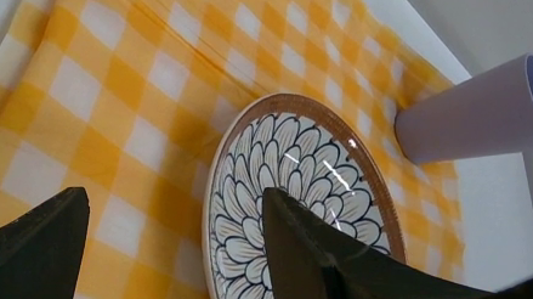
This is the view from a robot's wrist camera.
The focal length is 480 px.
Toward the cloth @ [194, 10]: must the plate @ [287, 141] shift left or right in the frame?
A: right
B: left
-> B
The cloth @ [194, 10] stays where it is. Does the cup need to be moved left or right to reach it?
A: right
B: left
-> B
Moving the cup toward the cloth @ [194, 10]: up or down, as seen in the picture?
A: down
B: up
-> B
Looking at the frame, which way is the cloth @ [194, 10] from the plate @ [287, 141], up or down?
A: up
B: down
-> A
